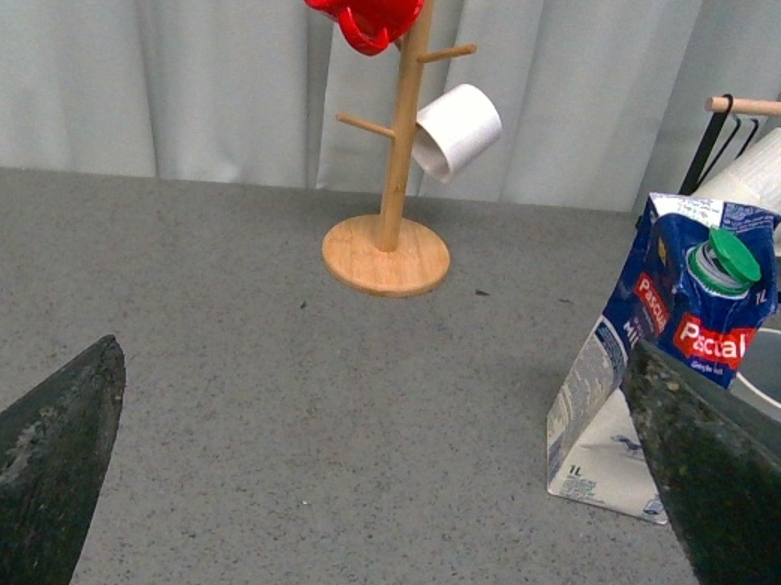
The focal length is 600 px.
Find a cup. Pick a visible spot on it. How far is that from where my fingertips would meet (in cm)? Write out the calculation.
Where the fingertips would meet: pixel (374, 358), depth ≈ 10.2 cm
Cup: pixel (459, 123), depth ≈ 52.7 cm
Ahead = object depth - fingertip depth = 52.7 - 10.2 = 42.5 cm
Right of the fingertips ≈ 11.8 cm
Down from the fingertips ≈ -12.9 cm
Total distance = sqrt(ahead^2 + right^2 + down^2) = sqrt(42.5^2 + 11.8^2 + (-12.9)^2) = 46.0 cm
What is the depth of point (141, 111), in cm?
69.5
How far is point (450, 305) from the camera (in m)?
0.560
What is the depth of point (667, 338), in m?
0.302
